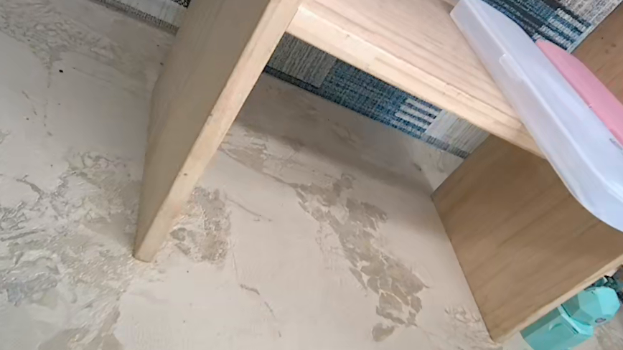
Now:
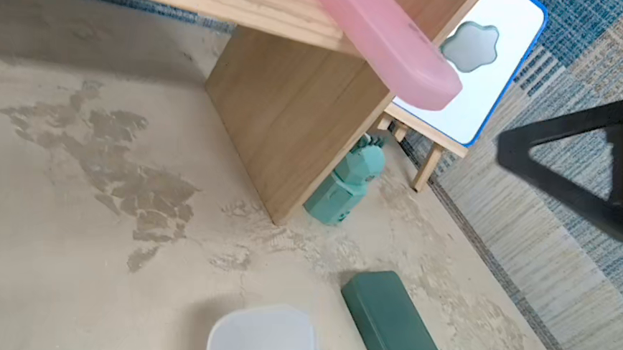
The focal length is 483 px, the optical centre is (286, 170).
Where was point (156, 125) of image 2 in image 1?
[394, 221]
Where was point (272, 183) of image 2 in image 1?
[494, 299]
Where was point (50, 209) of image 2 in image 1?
[320, 270]
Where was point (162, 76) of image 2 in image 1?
[399, 181]
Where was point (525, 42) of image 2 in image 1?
out of view
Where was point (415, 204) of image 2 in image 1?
out of view
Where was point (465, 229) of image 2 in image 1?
out of view
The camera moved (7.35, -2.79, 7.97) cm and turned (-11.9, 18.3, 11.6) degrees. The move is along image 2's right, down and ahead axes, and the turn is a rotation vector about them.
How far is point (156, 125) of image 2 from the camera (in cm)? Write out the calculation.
In image 1: (394, 221)
Lens distortion: small
With the camera's turn undone = (394, 221) rotated by (11.9, -18.3, -11.6) degrees = (236, 113)
Disparity in x = 236 - 156 = 80 px
Pixels from centre = 236 - 286 = -50 px
Depth = (focal length · move right - pixels from centre · move ahead) / disparity = (483 · 7.35 - (-50) · 7.97) / 80 = (3550.05 - (-398.5)) / 80 = 3948.55 / 80 = 49.4 cm
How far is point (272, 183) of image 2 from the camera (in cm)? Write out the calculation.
In image 1: (494, 299)
Lens distortion: small, but non-square pixels can throw off triangulation
Estimated depth ≈ 50.4 cm
